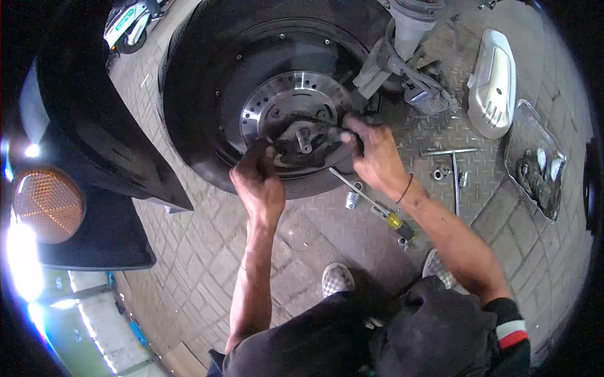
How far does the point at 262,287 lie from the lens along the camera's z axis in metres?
0.284

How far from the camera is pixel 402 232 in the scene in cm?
44.5

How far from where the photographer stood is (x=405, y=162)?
45.7 cm

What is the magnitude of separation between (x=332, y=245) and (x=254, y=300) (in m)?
0.317

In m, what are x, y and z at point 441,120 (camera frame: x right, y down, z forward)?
(0.380, -0.181, 0.409)

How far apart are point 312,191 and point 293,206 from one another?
141 mm

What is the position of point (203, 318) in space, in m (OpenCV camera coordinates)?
(-0.599, 0.790, 0.839)

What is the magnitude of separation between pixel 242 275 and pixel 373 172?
260 mm

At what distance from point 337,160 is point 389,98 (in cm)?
18.3

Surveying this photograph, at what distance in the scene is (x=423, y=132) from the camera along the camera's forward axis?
434mm

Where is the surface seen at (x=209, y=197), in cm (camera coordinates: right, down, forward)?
(-38.1, 4.5, 72.4)

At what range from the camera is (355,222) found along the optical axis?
1.679 feet

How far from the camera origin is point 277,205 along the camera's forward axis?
270 mm

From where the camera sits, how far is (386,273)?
0.475 m

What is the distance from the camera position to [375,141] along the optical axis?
248 mm

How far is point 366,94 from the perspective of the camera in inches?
9.83

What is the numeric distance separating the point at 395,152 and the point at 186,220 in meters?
0.911

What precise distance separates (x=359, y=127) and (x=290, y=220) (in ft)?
1.314
